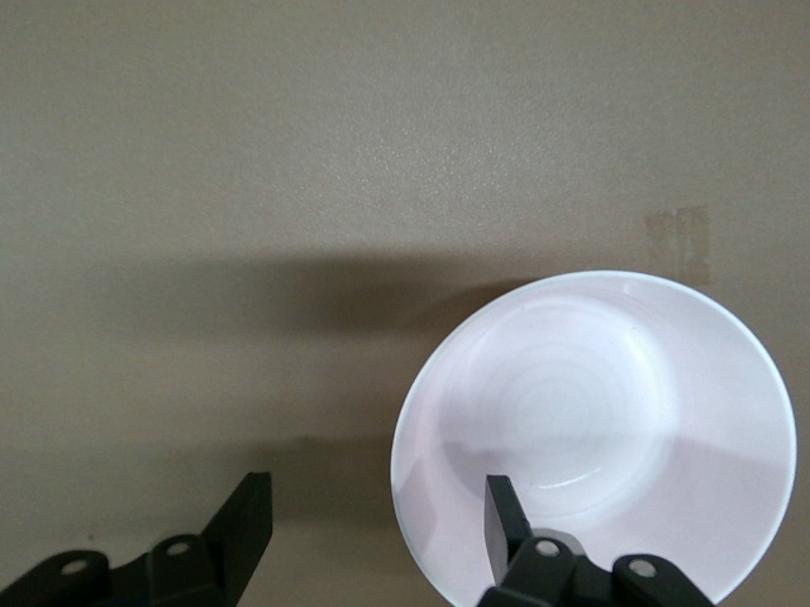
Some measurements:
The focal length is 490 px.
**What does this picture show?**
A round white bowl sits on a plain beige surface, with two black gripper fingers reaching in from the bottom edge, one of them over the bowl.

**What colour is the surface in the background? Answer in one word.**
Beige

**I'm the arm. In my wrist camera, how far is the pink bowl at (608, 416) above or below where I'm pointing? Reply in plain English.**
According to the wrist camera, the pink bowl at (608, 416) sits relative to the claw's center line at 2.0 centimetres up.

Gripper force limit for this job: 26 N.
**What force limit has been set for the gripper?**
The gripper force limit is 26 N.

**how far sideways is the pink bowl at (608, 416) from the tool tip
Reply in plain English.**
The lateral move that lines the hand up with the pink bowl at (608, 416) is 8.5 centimetres right.

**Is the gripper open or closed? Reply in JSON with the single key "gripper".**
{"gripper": "open"}

